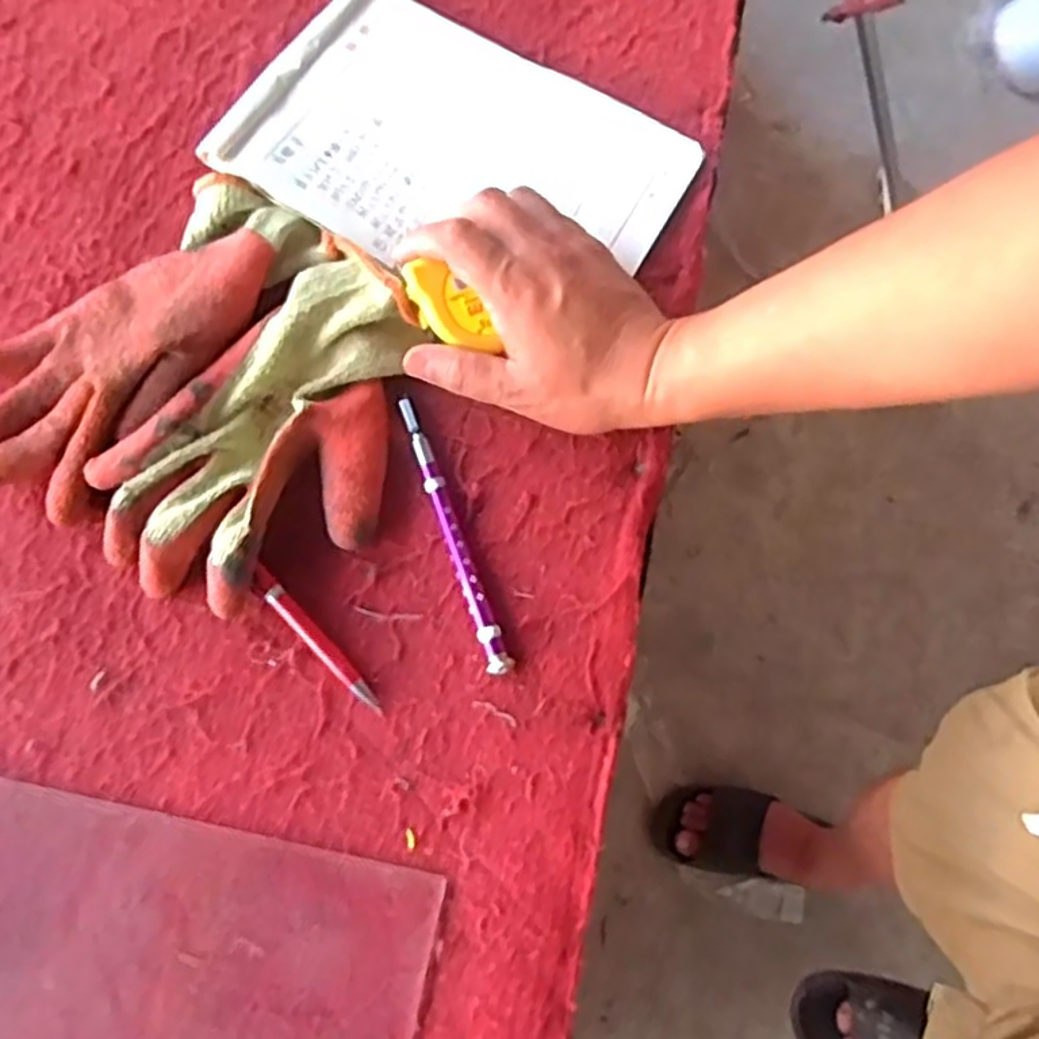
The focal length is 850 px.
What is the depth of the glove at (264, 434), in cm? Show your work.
Edges: (397, 294), (146, 595)
Actual span across the view ≈ 21.8 cm
Span in the image = √((397 − 146)² + (595 − 294)²) = 392 px
Distance from the camera = focal length × actual span ÷ span in the image = 850 × 21.8 ÷ 392 = 47.3 cm
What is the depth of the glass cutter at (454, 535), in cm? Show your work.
Edges: (405, 395), (503, 675)
Actual span across the view ≈ 16.6 cm
Span in the image = √((503 − 405)² + (675 − 395)²) = 297 px
Distance from the camera = focal length × actual span ÷ span in the image = 850 × 16.6 ÷ 297 = 47.5 cm
